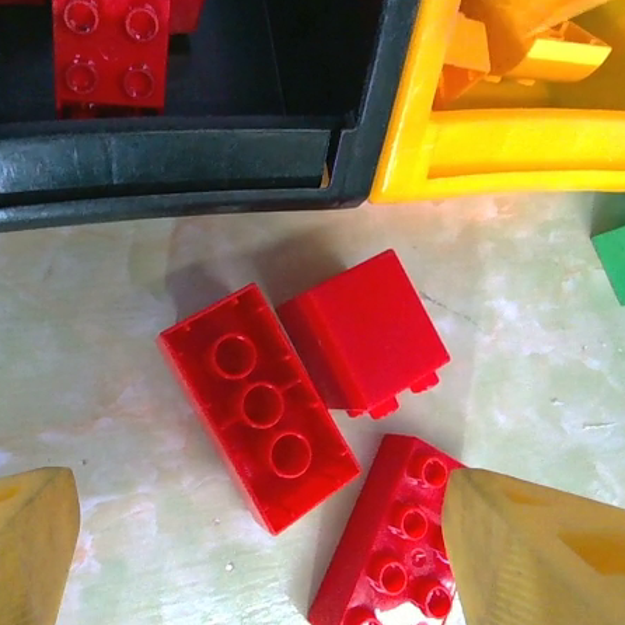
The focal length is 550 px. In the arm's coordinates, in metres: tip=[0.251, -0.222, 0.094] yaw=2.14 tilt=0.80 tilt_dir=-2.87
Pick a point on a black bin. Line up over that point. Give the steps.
Black bin: pixel (156, 164)
Where the gripper would land: (188, 446)
Gap right in the picture ≈ -0.017 m
Gap up in the picture ≈ 0.073 m
Picture right, in the arm's axes = (cos(yaw), sin(yaw)) = (cos(2.14), sin(2.14)) = (-0.539, 0.842)
Picture up, in the arm's axes = (-sin(yaw), cos(yaw)) = (-0.842, -0.539)
Move = gap right × picture right + gap up × picture up = -0.017 × (-0.539, 0.842) + 0.073 × (-0.842, -0.539) = (-0.052, -0.054) m
New position = tip + move = (0.251, -0.222) + (-0.052, -0.054) = (0.199, -0.276) m
Distance to move = √((-0.052)² + (-0.054)²) = 0.075 m
Lined up to begin with (within 0.02 m)? 0.075 ≥ 0.02, so no
